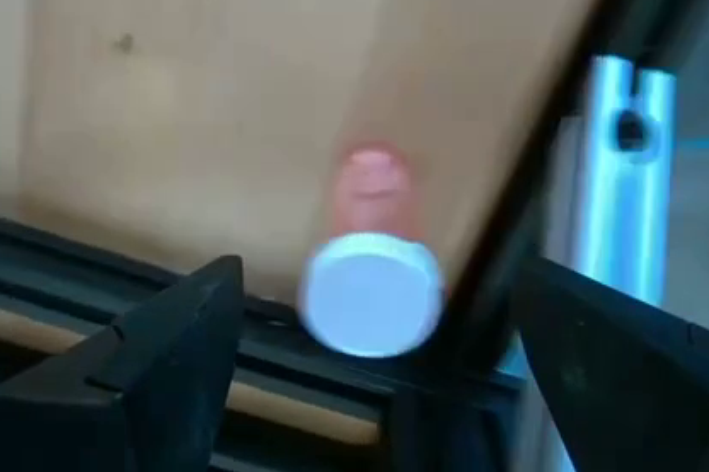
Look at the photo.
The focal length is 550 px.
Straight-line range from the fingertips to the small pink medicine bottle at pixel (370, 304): 0.004 m.
